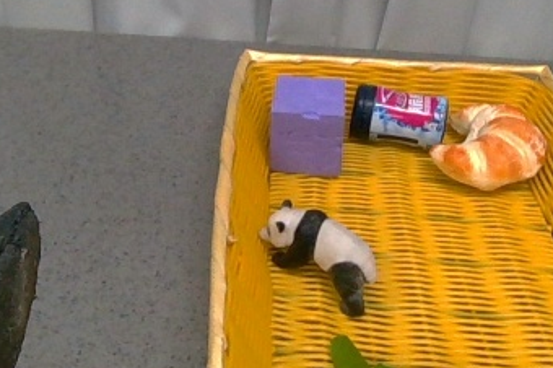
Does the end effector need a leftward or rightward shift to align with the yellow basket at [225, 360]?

left

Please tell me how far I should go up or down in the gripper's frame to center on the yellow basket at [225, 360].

down: 197 millimetres

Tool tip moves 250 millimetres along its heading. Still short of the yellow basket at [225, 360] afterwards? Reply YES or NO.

NO

